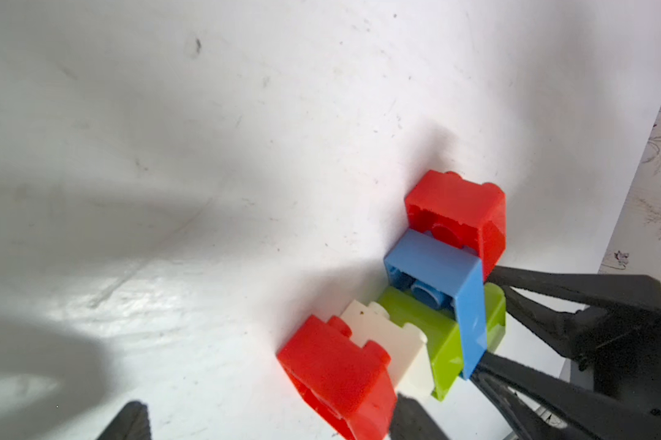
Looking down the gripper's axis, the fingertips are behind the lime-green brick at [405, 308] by 0.06 m.
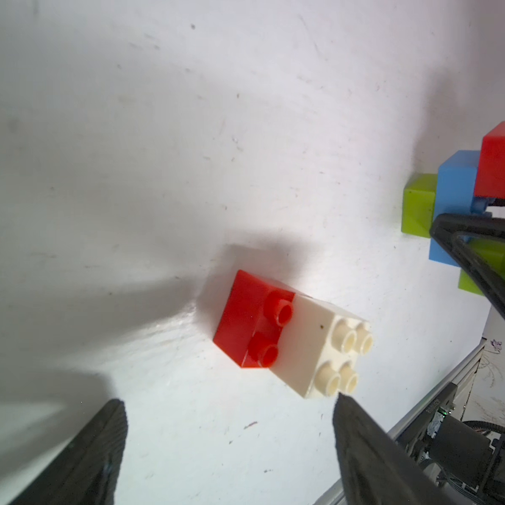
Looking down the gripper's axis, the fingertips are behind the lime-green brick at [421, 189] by 0.12 m.
